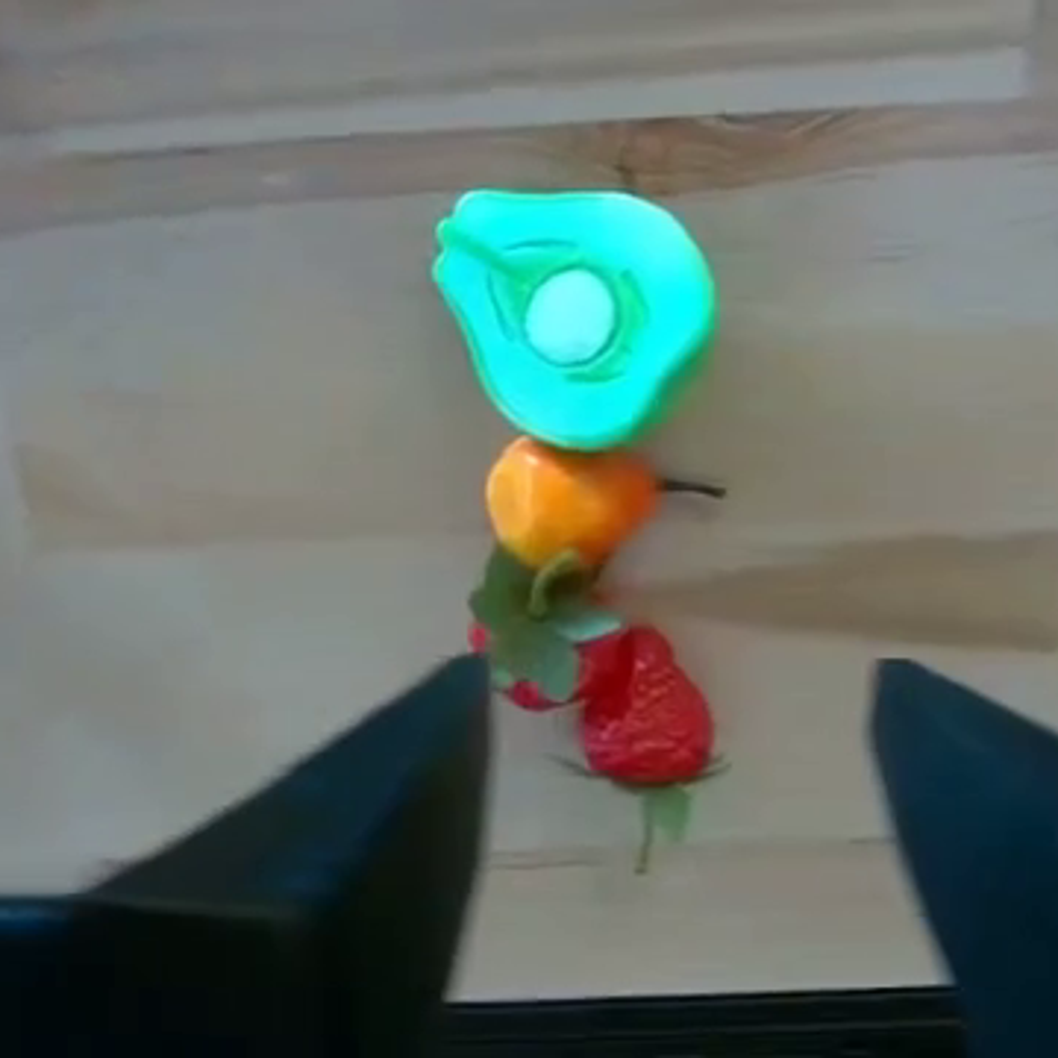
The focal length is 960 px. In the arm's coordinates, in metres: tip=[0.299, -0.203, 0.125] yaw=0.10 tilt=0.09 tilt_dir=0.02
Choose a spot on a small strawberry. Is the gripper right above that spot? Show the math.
Small strawberry: at (639, 709)
Where the gripper would land: (602, 476)
Offset right in the picture ≈ 0.008 m
Offset up in the picture ≈ -0.054 m
Picture right, in the arm's axes = (cos(yaw), sin(yaw)) = (cos(0.10), sin(0.10)) = (0.995, 0.100)
Picture up, in the arm's axes = (-sin(yaw), cos(yaw)) = (-0.100, 0.995)
Move = offset right · picture right + offset up · picture up = 0.008 · (0.995, 0.100) + (-0.054) · (-0.100, 0.995) = (0.013, -0.053) m
Goal = tip + move = (0.299, -0.203) + (0.013, -0.053) = (0.312, -0.256) m
Length of the move = √(0.013² + (-0.053)²) = 0.055 m
Lined up (within 0.02 m)? 0.055 ≥ 0.02, so no
